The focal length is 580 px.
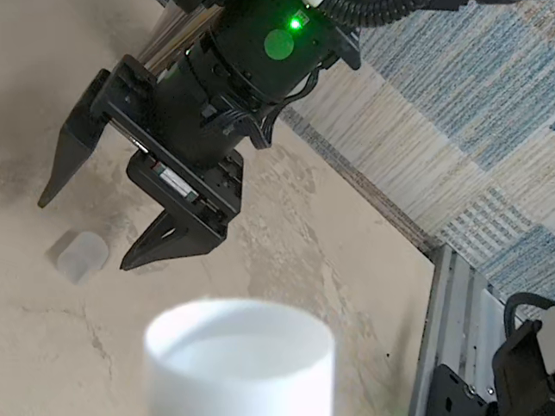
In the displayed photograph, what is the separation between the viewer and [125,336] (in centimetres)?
39.4

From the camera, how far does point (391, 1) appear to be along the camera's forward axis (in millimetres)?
249

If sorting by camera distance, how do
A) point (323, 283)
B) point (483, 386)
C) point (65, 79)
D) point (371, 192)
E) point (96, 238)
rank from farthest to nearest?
point (371, 192) > point (483, 386) > point (323, 283) > point (65, 79) > point (96, 238)

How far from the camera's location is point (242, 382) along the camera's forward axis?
0.063 meters

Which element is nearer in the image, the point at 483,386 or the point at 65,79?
the point at 65,79

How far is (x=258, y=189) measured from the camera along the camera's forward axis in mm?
589

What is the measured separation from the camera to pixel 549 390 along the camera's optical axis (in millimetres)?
398

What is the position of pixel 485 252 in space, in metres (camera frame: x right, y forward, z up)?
(0.258, 0.761, -0.049)

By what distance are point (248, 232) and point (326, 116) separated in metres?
0.268

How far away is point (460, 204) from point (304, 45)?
508 millimetres

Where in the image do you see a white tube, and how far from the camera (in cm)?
(238, 406), 6.3 cm

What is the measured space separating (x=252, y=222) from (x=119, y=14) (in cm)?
27.5

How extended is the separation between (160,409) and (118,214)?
0.404 metres

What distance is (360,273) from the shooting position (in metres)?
0.609

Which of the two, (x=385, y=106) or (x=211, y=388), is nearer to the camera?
(x=211, y=388)

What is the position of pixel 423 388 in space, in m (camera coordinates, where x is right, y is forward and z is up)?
(0.132, 0.563, -0.155)

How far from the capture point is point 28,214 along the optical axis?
400mm

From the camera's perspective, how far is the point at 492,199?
72.5 cm
